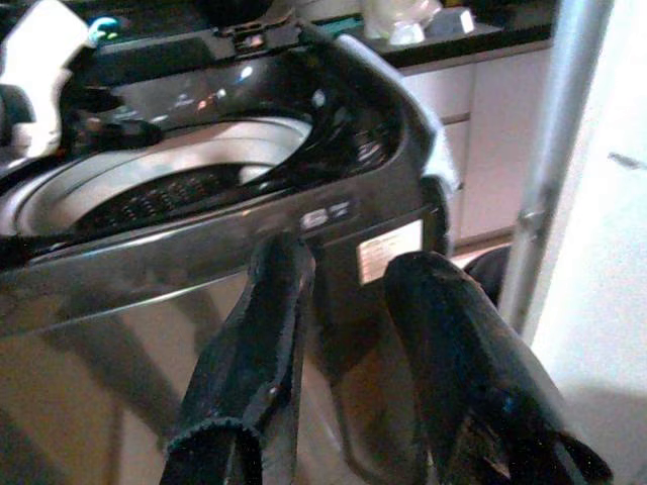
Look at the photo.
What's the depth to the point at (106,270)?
28.6 centimeters

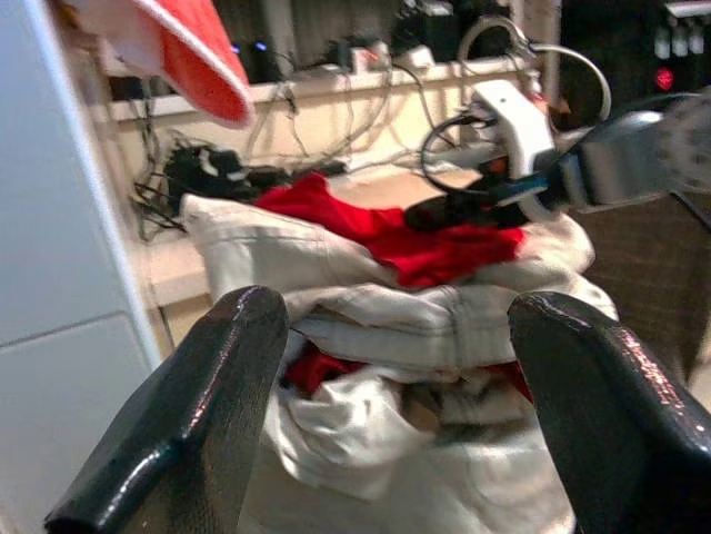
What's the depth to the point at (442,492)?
35.7 centimeters

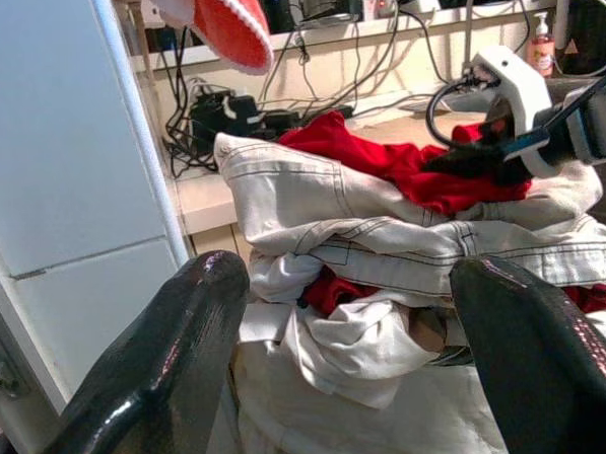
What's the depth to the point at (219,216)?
66.7 centimeters

